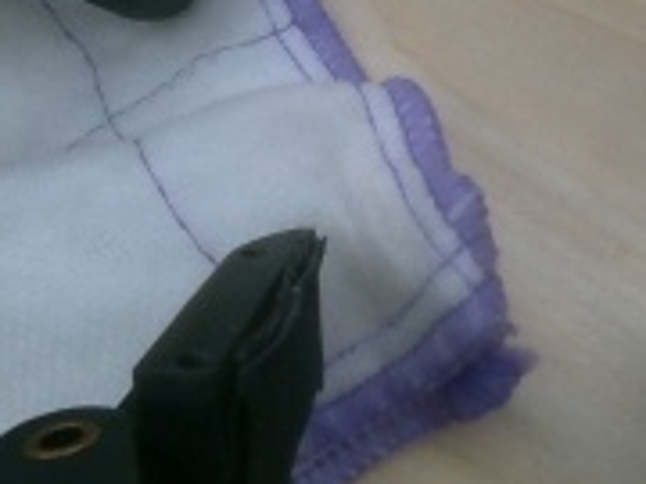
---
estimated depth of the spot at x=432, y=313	12.0 cm.
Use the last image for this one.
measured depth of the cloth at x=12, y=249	13.5 cm.
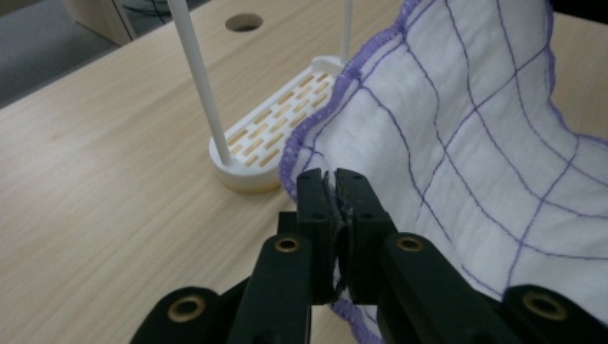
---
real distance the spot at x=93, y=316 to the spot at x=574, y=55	50.7 cm.
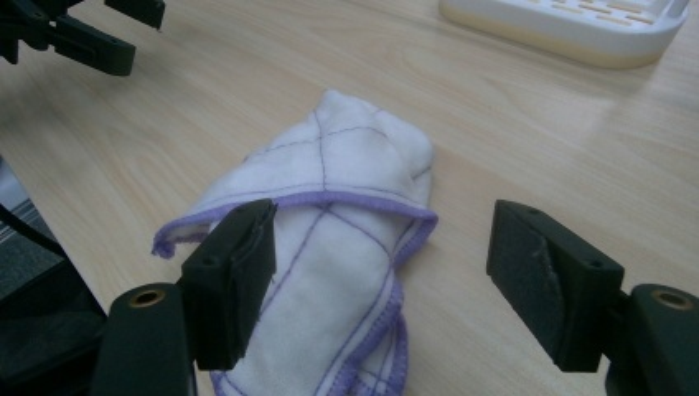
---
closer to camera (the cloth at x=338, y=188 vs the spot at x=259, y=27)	The cloth at x=338, y=188.
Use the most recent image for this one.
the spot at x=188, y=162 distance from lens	23.5 cm.
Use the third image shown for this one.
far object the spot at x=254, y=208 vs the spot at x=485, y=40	The spot at x=485, y=40.
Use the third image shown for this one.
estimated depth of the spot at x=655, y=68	23.1 cm.
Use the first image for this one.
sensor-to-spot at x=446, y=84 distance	14.7 cm.
